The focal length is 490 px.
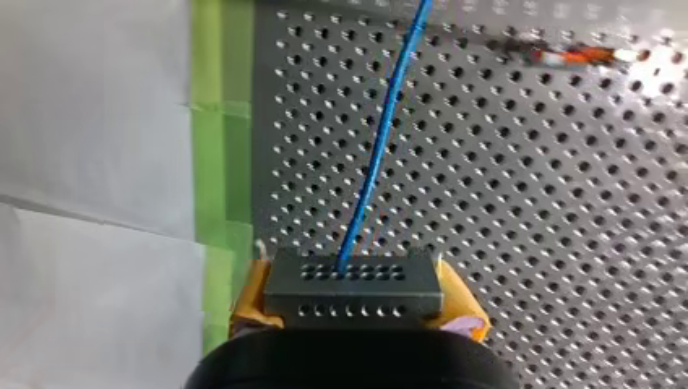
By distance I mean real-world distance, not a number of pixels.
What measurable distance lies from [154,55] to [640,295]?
423 mm

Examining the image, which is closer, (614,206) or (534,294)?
(614,206)

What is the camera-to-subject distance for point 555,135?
35.3 cm

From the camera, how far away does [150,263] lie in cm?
45.2

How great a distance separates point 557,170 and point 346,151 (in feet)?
0.52

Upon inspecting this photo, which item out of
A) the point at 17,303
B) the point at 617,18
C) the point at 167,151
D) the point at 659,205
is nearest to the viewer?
the point at 617,18

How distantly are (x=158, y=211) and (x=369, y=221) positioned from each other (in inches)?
7.36

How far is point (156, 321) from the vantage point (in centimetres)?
47.6

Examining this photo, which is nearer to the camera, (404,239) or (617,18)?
(617,18)

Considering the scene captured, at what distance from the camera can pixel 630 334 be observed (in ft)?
1.29

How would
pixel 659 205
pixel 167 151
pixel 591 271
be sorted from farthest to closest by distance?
pixel 167 151 → pixel 591 271 → pixel 659 205

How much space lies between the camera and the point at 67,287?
48.5 cm

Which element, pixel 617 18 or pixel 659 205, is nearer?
pixel 617 18

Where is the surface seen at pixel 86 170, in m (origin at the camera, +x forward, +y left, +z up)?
(0.432, 0.228, 0.033)

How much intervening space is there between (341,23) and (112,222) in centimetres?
27.0

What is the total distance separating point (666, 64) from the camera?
326 mm

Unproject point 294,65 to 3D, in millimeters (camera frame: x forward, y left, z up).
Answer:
(368, 39, 107)

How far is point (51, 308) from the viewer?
50.1cm

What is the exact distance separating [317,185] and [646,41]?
0.825 ft

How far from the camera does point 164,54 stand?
15.09 inches

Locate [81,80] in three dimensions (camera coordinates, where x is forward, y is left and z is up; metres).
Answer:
(0.405, 0.218, 0.106)

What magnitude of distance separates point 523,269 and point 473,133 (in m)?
0.12

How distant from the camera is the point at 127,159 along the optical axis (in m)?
0.42
